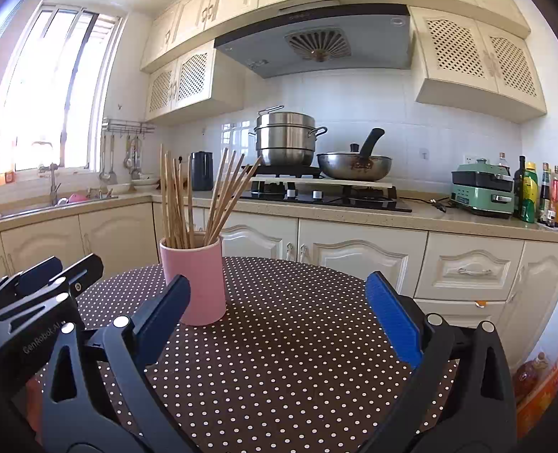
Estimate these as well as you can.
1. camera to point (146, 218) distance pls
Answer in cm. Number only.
101.8
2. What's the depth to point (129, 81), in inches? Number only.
44.4
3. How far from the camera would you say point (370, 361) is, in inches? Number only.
8.0
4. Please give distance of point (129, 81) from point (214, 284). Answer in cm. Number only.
181.3
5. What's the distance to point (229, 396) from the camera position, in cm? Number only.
16.1
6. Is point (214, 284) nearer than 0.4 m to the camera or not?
Yes
